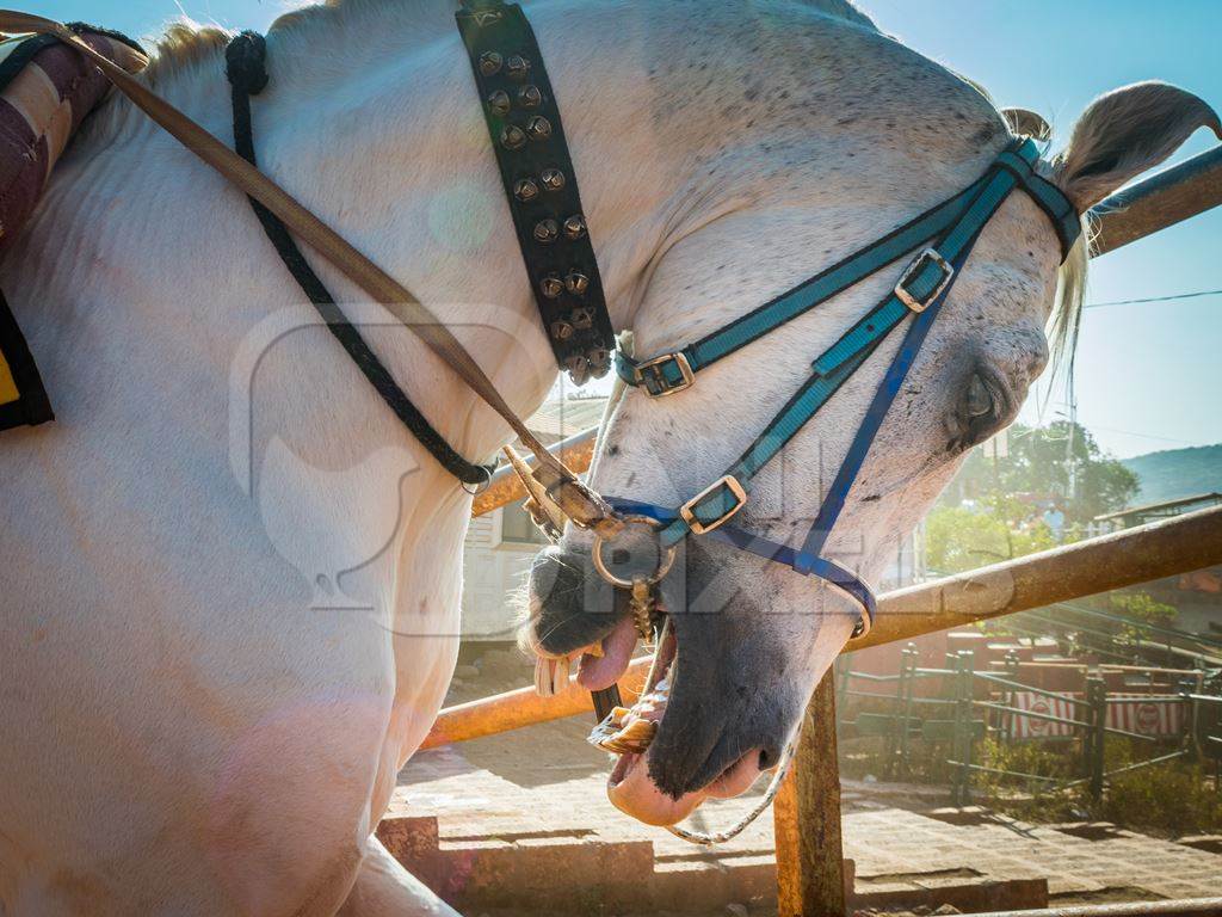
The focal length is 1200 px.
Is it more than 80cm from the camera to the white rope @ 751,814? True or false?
True.

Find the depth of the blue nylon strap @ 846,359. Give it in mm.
948mm.

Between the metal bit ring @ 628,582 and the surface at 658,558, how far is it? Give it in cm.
3.0cm.

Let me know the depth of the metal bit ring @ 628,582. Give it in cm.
93.3cm.

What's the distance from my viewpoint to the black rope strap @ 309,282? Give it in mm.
906mm.

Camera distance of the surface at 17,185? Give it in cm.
82.8cm.

